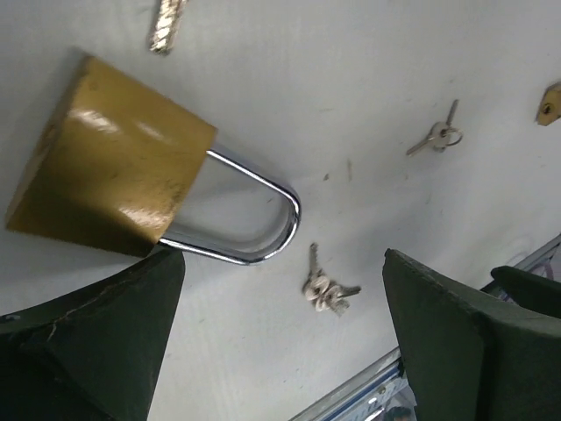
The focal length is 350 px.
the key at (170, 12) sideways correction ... Left by 3.5 centimetres
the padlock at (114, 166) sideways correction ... Left by 5.0 centimetres
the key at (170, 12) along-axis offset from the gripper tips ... 3.5 centimetres
